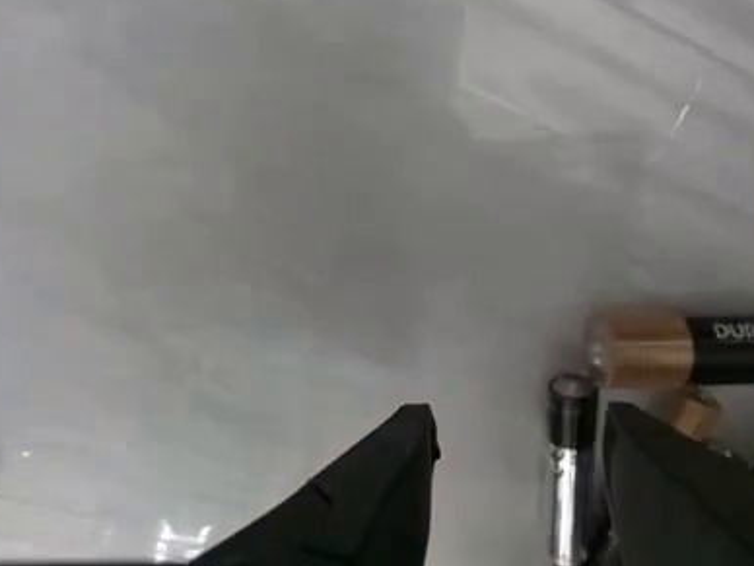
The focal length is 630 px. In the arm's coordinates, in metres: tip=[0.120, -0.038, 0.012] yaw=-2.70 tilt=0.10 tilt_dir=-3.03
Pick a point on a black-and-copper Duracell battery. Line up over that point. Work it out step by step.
Black-and-copper Duracell battery: pixel (716, 341)
Going straight down, the gripper lands at: (503, 363)
Gap right in the picture ≈ 0.042 m
Gap up in the picture ≈ 0.007 m
Picture right, in the arm's axes = (cos(yaw), sin(yaw)) = (cos(-2.70), sin(-2.70)) = (-0.904, -0.427)
Picture up, in the arm's axes = (-sin(yaw), cos(yaw)) = (0.427, -0.904)
Move = gap right × picture right + gap up × picture up = 0.042 × (-0.904, -0.427) + 0.007 × (0.427, -0.904) = (-0.035, -0.024) m
Goal = tip + move = (0.120, -0.038) + (-0.035, -0.024) = (0.085, -0.062) m
Length of the move = √((-0.035)² + (-0.024)²) = 0.042 m
Lined up to begin with (within 0.02 m)? 0.042 ≥ 0.02, so no
